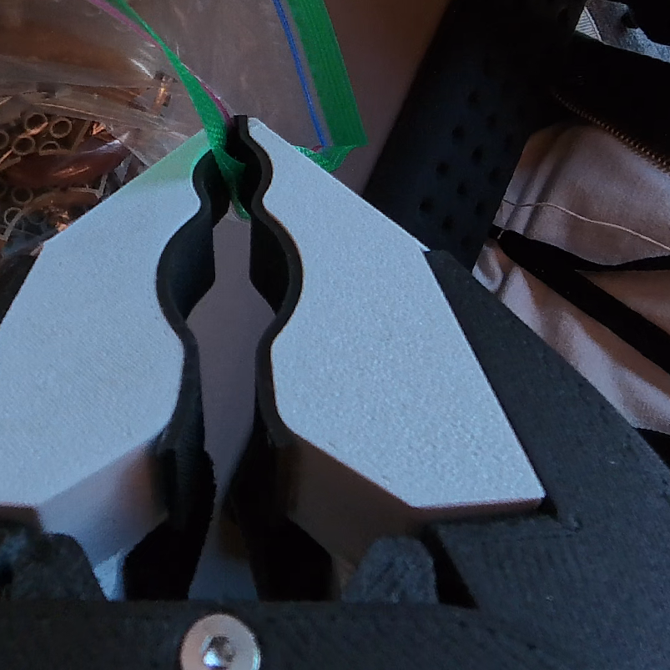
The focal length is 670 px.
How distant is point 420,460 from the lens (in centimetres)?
7.4

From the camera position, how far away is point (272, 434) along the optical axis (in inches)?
3.08

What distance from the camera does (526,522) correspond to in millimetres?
72

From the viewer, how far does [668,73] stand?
1.301 ft

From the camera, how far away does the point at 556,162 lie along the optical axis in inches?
16.35

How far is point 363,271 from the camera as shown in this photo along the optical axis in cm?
9.4

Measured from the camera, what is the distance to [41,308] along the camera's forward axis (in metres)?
0.084

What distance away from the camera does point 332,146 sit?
171 millimetres

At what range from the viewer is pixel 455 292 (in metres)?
0.093
